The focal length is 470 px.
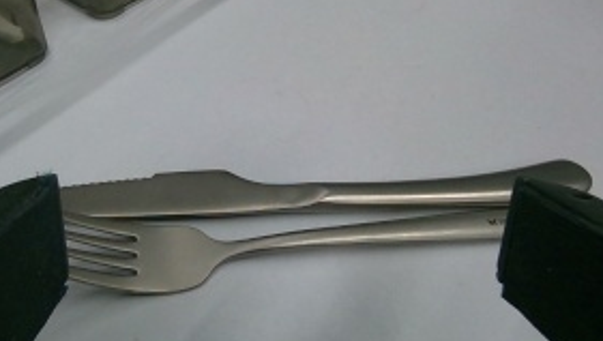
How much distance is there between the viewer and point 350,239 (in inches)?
6.24

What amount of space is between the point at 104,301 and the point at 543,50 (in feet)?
0.79

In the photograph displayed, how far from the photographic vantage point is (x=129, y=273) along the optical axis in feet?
0.45

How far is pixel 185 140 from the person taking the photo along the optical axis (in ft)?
0.58

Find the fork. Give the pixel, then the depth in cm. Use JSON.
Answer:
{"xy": [153, 256], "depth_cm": 14.3}

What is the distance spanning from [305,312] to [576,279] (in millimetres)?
83

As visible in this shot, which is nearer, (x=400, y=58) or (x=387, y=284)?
(x=387, y=284)

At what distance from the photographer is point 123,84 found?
191 mm

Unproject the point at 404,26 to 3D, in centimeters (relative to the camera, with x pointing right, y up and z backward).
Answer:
(5.2, 7.5, -25.0)

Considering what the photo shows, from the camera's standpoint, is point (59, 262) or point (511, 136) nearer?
point (59, 262)

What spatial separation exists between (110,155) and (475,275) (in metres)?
0.13

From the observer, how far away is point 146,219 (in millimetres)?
152

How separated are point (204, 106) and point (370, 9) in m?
0.12

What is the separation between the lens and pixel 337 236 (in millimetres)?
158

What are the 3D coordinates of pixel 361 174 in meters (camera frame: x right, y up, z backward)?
(0.022, -0.002, -0.182)

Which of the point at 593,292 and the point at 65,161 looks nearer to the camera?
the point at 593,292

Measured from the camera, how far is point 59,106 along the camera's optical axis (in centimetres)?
17.8

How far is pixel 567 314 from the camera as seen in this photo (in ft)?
0.26
